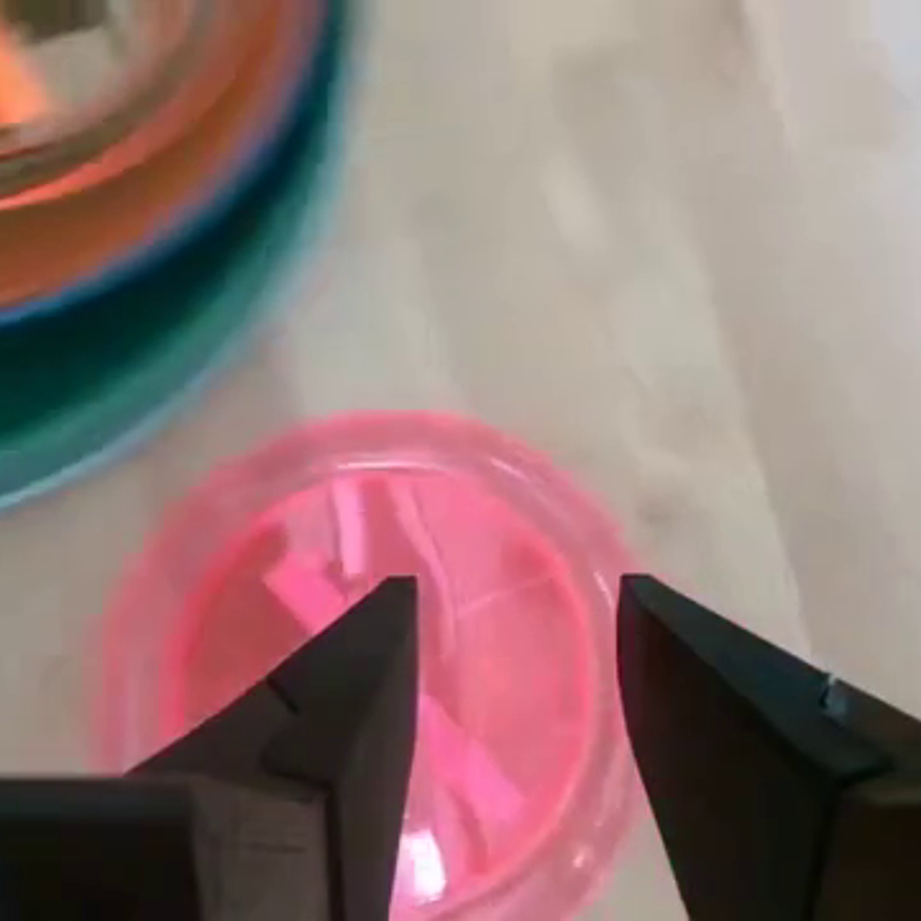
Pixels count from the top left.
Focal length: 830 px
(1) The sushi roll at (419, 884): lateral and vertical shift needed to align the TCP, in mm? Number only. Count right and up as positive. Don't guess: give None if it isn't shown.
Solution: None
